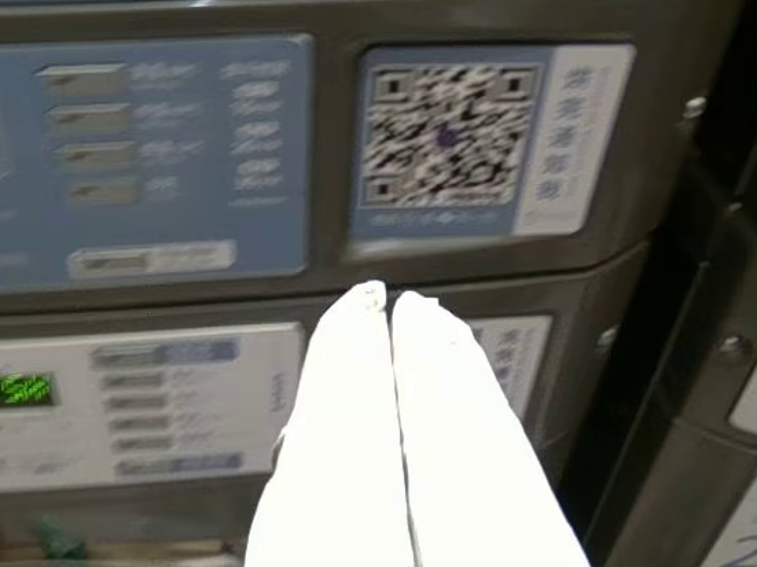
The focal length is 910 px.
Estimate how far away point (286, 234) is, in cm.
36.9
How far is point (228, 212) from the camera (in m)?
0.357
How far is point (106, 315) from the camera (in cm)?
39.1
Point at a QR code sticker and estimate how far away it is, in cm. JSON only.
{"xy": [448, 111], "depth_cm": 34.3}
